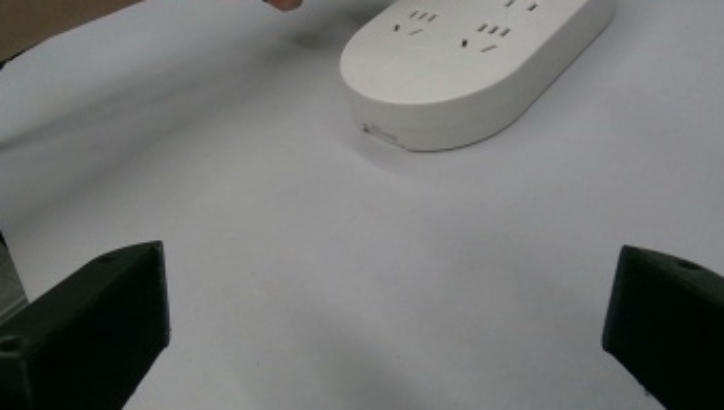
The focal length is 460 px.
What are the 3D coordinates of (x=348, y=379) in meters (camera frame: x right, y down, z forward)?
(-0.005, 0.064, 0.164)

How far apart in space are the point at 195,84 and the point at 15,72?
27.2 cm

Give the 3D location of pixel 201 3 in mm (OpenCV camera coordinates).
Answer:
(-156, -197, 441)

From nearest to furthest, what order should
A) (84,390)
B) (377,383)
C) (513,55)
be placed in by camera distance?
(84,390) < (377,383) < (513,55)

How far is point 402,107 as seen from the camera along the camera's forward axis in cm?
21.1

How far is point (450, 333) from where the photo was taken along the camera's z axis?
0.17 meters

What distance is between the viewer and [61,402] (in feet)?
0.20

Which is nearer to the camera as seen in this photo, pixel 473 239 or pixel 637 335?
pixel 637 335

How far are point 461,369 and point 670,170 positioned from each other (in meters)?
0.12

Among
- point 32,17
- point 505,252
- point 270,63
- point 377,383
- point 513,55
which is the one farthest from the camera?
point 270,63

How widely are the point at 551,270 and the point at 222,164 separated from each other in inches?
7.28

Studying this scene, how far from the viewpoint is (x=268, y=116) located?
0.938ft

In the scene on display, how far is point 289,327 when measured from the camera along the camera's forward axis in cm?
18.4

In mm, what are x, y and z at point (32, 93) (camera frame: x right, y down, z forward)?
(-309, -105, 412)

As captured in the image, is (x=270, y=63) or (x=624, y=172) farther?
(x=270, y=63)

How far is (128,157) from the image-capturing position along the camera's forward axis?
295 mm

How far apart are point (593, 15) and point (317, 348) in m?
0.21

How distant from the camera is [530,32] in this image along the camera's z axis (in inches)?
8.69

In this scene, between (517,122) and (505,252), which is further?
(517,122)

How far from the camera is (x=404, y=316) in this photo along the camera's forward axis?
17.4 centimetres

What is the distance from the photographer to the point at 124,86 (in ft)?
1.20

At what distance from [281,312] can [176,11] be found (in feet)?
1.25

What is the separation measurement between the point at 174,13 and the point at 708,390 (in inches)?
19.45
